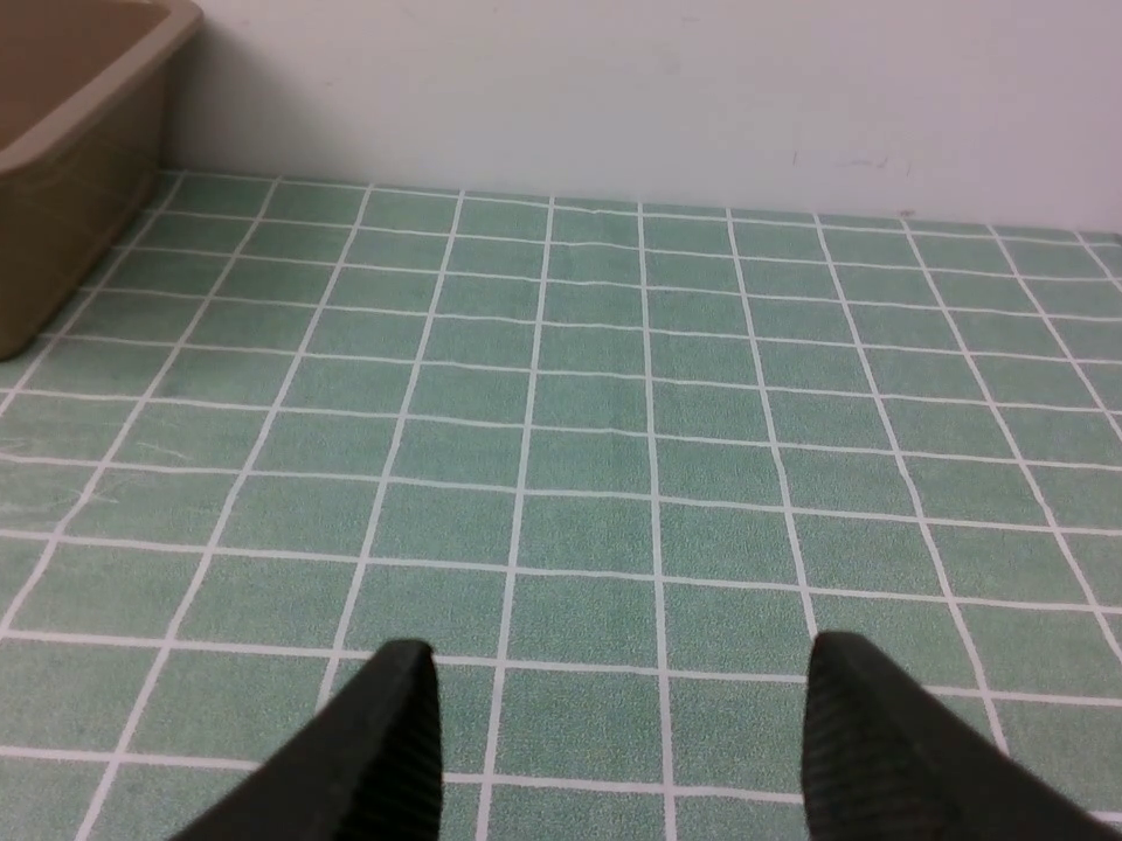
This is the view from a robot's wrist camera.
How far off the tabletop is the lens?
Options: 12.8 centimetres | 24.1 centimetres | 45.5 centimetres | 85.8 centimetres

24.1 centimetres

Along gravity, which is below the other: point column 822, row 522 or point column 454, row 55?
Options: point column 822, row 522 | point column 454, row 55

point column 822, row 522

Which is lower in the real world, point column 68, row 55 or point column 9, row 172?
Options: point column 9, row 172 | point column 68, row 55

point column 68, row 55

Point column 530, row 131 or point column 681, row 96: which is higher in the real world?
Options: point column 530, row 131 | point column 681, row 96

point column 681, row 96

